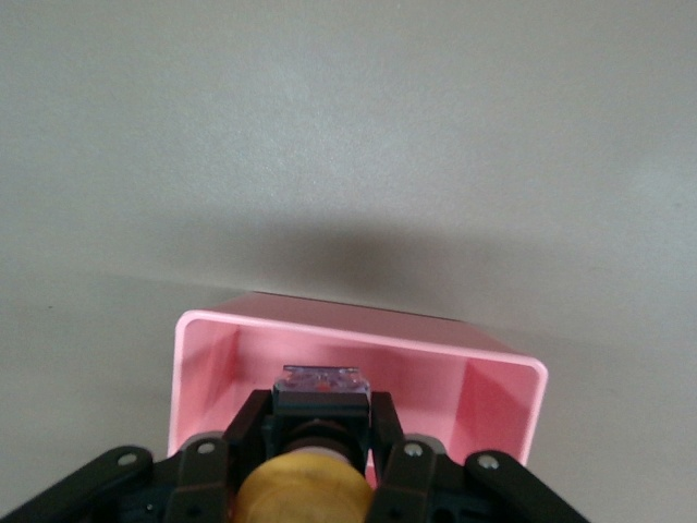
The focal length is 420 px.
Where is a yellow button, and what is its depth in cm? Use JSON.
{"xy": [304, 497], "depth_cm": 10.3}
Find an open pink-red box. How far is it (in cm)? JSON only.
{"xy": [350, 333], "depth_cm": 16.5}
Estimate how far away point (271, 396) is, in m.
0.16
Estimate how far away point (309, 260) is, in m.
0.23
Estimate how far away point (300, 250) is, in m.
0.23
